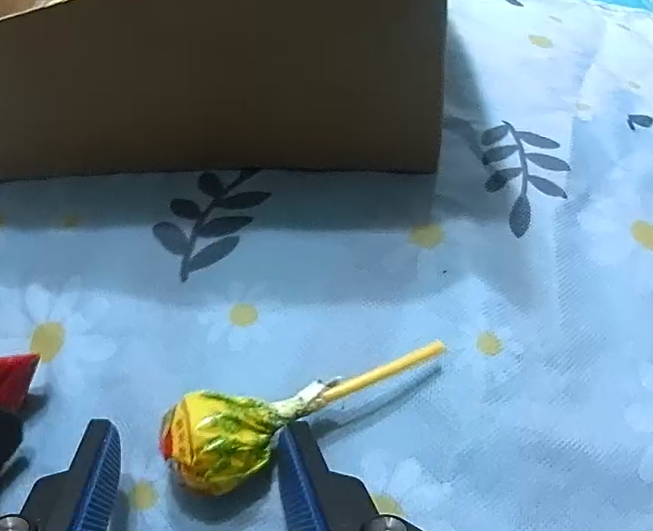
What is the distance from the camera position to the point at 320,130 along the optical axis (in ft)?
0.58

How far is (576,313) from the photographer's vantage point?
0.480ft

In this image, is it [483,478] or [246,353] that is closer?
[483,478]

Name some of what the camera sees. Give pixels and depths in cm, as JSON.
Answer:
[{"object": "blue daisy-print tablecloth", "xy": [572, 236], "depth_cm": 16.7}, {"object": "lollipop", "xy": [223, 448], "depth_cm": 10.6}]

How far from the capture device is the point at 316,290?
15.7 centimetres

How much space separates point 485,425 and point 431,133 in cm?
10.4

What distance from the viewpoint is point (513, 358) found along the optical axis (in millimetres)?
138

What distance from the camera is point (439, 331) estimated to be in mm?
145

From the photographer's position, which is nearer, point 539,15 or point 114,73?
point 114,73

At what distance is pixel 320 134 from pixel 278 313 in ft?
0.23

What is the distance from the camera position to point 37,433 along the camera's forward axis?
0.13 metres

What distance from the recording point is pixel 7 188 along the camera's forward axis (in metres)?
0.20

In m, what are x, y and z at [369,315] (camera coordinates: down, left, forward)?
(0.015, -0.013, 0.150)

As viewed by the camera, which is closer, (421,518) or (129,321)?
(421,518)

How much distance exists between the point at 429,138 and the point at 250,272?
8.3 cm

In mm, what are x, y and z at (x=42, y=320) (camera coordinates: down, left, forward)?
(19, 99, 153)

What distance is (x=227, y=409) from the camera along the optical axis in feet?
0.36
